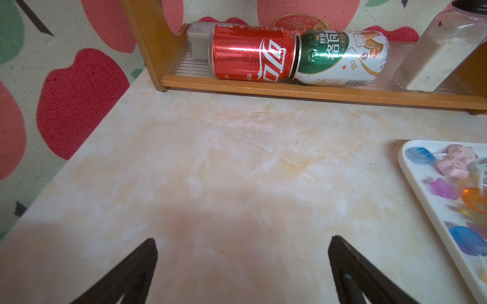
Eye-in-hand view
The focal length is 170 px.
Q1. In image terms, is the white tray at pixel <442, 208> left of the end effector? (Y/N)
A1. N

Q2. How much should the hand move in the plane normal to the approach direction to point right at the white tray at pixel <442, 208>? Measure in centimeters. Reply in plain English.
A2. You'd move 20 cm right and 4 cm down.

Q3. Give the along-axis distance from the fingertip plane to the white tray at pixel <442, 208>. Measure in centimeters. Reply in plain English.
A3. Around 6 cm to go.

